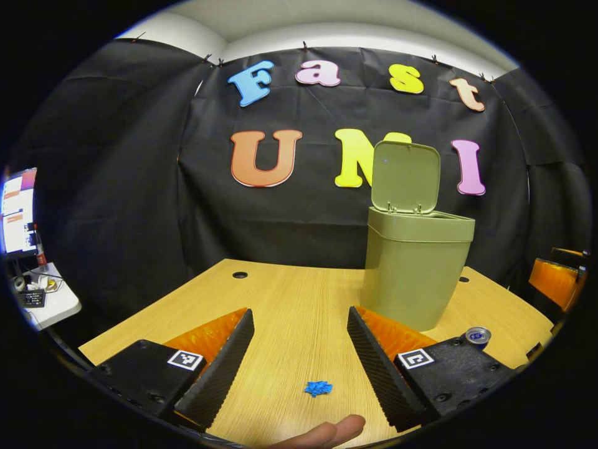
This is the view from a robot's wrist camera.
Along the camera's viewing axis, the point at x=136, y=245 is 57.7 centimeters out.
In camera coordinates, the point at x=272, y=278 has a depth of 58.7 centimeters.
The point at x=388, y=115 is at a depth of 68.6 centimeters.
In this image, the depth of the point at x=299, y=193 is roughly 74.0 centimeters.
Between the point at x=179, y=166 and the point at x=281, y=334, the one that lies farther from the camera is the point at x=179, y=166.
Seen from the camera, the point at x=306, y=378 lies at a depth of 21.9 centimeters.
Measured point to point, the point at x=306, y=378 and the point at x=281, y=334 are 12.6 centimeters apart.
